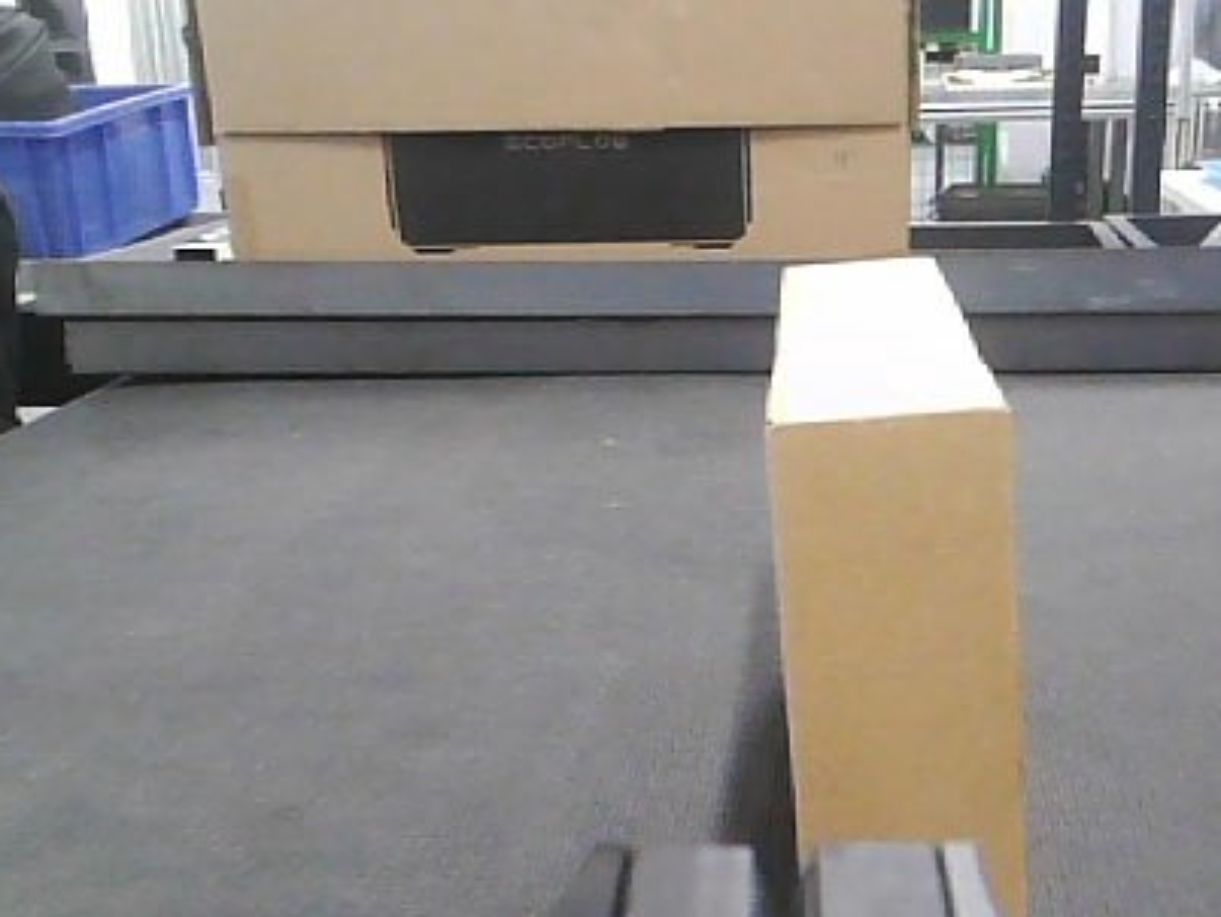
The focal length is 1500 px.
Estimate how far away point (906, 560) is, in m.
0.304
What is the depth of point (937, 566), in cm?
30.6
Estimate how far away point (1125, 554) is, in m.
0.673
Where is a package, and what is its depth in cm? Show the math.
Pixel: (645, 83)
Opposite edges: (211, 86), (912, 86)
Size in the image = 912 - 211 = 701 px
True size ≈ 46.1 cm
Distance = focal length * true size / size in the image = 1500 * 46.1 / 701 = 98.6 cm
